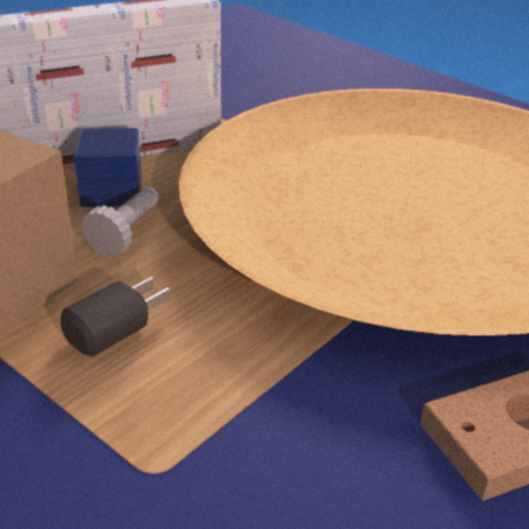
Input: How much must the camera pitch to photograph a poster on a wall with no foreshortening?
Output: Approx. 35°
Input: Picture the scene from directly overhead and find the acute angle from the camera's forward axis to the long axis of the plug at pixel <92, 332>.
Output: Approx. 43°
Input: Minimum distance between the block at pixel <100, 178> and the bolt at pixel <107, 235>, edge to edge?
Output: Approx. 0.9 centimetres
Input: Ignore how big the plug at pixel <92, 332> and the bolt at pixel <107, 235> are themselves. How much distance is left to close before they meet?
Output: Approx. 3.6 centimetres
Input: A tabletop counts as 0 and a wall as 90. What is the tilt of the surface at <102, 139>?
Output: Approx. 0°
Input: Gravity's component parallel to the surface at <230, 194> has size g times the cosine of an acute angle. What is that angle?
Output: Approx. 66°
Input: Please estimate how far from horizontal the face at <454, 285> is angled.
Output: Approx. 0°
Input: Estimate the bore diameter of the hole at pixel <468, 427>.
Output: Approx. 0.5 centimetres
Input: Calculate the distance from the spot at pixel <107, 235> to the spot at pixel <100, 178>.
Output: Approx. 5.6 centimetres
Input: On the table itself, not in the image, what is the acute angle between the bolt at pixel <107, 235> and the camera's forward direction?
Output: Approx. 24°
